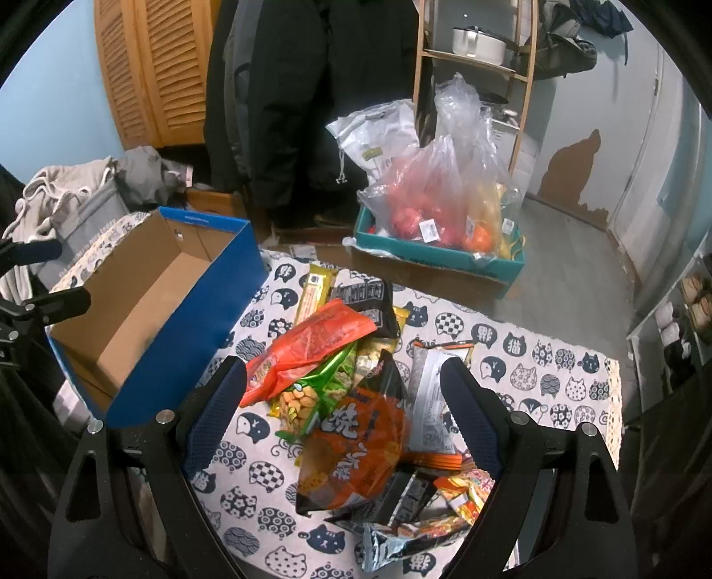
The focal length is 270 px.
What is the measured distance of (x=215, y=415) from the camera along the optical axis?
7.8cm

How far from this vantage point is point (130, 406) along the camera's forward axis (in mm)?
201

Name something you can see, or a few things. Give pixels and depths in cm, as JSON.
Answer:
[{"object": "orange snack bag", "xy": [356, 450], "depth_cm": 21.0}]

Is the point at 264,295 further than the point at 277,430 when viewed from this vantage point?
Yes

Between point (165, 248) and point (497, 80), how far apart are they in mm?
1049

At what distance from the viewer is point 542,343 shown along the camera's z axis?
318 mm

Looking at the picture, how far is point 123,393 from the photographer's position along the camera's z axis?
0.190 meters

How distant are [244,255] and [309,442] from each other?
24.6 centimetres

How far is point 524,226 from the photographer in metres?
1.127

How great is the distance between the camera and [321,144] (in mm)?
597

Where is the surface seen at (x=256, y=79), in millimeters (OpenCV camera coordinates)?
(-183, -435, 431)

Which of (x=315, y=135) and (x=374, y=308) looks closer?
(x=374, y=308)

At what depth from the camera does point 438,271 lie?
20.65 inches

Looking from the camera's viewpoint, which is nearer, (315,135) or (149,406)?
(149,406)

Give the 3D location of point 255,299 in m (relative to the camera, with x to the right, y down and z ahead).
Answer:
(-0.134, 0.017, 0.396)

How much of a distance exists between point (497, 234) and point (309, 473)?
493 millimetres

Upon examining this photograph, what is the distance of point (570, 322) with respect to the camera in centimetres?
77.5

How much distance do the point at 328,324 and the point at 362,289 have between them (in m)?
0.089
